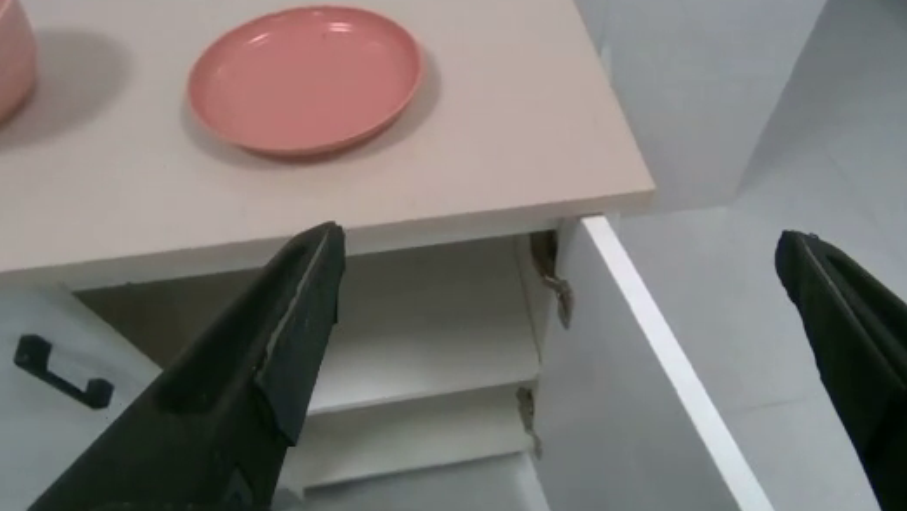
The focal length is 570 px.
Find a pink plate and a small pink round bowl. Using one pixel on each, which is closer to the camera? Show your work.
Pink plate: at (303, 82), depth ≈ 45.6 cm
Small pink round bowl: at (0, 35), depth ≈ 36.4 cm
Compare the depths: 36.4 < 45.6
Answer: small pink round bowl
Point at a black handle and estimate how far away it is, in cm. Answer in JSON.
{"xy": [32, 351], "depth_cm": 42.3}
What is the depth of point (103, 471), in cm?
6.4
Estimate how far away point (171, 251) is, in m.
0.365
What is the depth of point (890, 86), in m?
1.666
